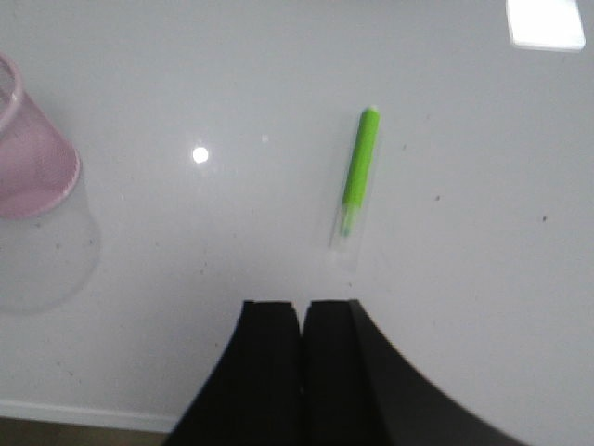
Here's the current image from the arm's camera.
the depth at the spot at pixel <285, 387>? Roughly is fine. -> 8 cm.
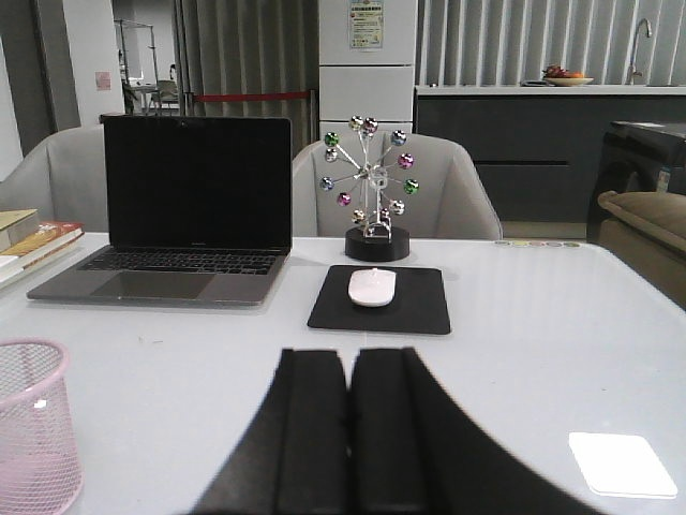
the depth at the spot at pixel <447, 486>? Roughly is fine. -> 7 cm.
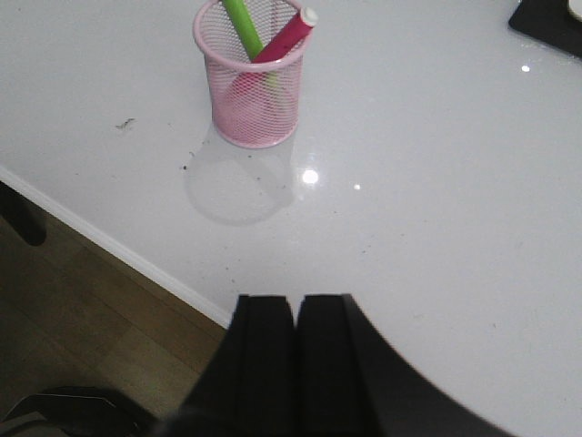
the depth at the spot at pixel <459, 136>? Roughly is fine. -> 43 cm.
